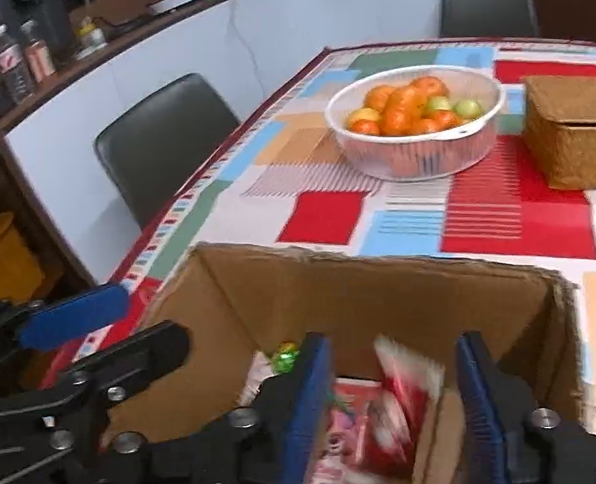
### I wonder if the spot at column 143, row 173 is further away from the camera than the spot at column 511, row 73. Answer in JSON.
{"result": true}

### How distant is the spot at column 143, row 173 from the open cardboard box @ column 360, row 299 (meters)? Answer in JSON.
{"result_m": 0.754}

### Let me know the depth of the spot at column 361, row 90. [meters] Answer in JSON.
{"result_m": 0.612}

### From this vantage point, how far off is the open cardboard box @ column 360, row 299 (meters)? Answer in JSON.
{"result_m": 0.232}

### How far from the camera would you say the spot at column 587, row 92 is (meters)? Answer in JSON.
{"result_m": 0.382}

